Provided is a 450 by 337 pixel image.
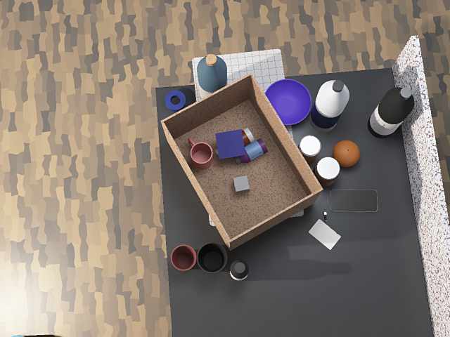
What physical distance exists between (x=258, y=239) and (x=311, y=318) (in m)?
0.284

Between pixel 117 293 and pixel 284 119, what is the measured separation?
45.83 inches

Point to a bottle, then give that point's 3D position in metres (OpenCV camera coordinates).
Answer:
(391,112), at (0.471, -0.158, 1.919)

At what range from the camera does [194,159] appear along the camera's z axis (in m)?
2.127

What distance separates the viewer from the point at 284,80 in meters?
2.138

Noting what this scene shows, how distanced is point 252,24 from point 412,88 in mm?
1252

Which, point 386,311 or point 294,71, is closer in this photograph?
point 386,311

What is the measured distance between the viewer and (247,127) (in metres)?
2.154

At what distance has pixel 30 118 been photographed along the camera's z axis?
3.022m

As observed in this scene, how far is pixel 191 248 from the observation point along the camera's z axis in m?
1.993

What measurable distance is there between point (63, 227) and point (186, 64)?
90.6 centimetres

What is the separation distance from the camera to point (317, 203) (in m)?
2.100

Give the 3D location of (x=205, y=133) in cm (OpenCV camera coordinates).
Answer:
(-6.1, -11.3, 215.1)

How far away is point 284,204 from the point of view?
2097 millimetres

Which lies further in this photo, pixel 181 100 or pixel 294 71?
pixel 294 71

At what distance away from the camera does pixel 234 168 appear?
2124 mm

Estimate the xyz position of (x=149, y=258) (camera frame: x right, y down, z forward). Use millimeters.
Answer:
(-321, 381, 2877)
